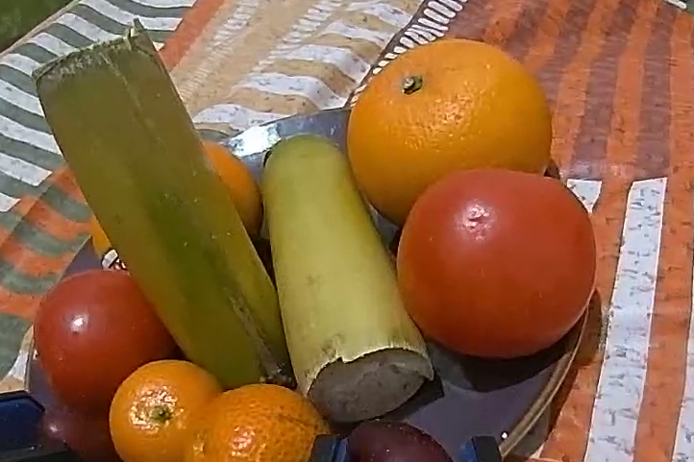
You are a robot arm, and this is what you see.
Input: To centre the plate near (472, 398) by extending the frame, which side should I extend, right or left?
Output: Right
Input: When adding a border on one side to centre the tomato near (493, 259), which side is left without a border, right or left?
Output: Left
